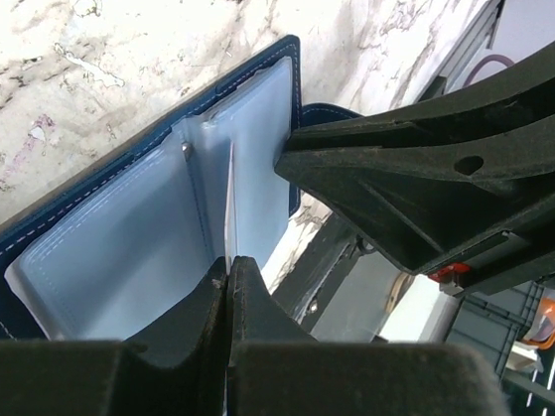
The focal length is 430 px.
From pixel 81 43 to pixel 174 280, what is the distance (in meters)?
0.09

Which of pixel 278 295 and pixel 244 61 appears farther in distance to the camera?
pixel 278 295

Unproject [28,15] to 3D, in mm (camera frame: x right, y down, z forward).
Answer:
(-56, -43, 93)

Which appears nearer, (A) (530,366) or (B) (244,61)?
(B) (244,61)

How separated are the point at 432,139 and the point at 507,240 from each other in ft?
0.16

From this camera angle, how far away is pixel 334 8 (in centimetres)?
21.4

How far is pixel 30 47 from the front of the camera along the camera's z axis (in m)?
0.10

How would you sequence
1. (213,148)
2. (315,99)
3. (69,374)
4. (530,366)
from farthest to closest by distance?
(530,366)
(315,99)
(213,148)
(69,374)

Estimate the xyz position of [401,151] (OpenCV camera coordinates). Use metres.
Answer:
(0.048, -0.022, 0.170)

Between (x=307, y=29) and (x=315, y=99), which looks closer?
(x=307, y=29)

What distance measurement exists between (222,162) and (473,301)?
8.472 feet

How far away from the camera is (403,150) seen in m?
0.17

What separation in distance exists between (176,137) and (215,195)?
0.03 metres

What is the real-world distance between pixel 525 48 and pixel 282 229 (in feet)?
1.88

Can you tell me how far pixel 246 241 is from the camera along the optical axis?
19.6cm

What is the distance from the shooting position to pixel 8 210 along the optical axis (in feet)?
0.35

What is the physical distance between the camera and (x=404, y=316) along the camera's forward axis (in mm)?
2465

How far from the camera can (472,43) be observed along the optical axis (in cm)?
54.3

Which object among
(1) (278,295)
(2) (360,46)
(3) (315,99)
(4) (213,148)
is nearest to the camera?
(4) (213,148)

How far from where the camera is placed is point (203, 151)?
0.15m

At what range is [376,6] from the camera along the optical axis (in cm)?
25.9

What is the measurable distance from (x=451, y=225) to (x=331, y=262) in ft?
0.64

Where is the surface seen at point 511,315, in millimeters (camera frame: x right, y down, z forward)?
(1248, 574, 2350)
